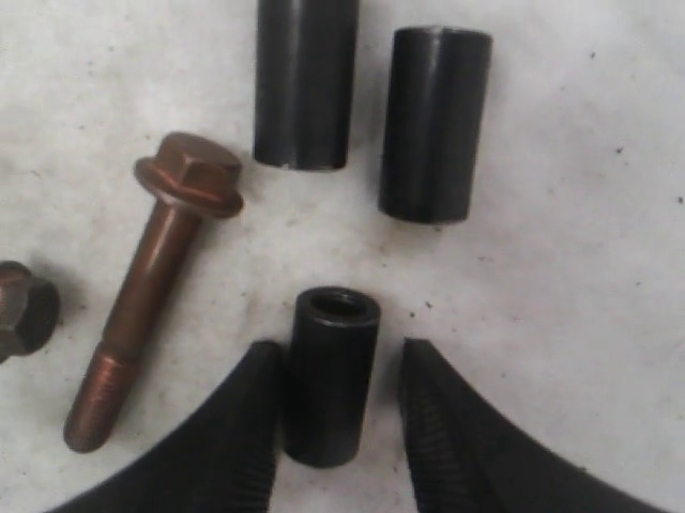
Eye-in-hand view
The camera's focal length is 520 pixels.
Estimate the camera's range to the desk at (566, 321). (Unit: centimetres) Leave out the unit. 12.3
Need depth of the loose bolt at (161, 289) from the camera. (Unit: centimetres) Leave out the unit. 10.3
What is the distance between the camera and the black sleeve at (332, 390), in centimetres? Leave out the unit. 10.4
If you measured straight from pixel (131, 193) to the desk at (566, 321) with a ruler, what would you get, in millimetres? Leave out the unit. 101
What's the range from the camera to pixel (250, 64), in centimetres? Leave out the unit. 10.2
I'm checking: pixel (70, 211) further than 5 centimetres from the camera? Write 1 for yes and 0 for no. 1
